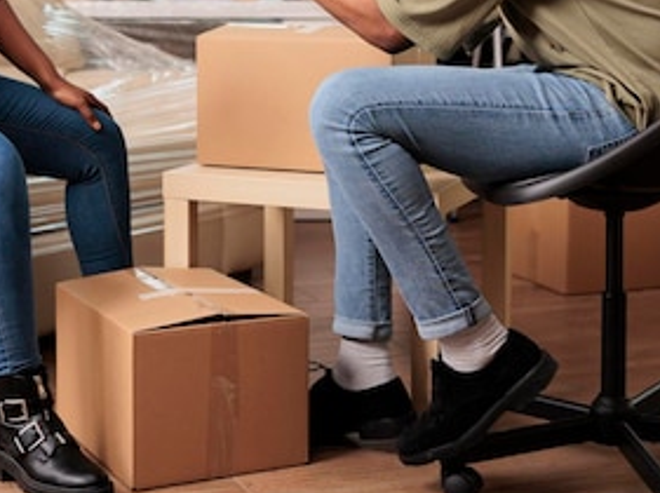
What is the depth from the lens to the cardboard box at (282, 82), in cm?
244.5
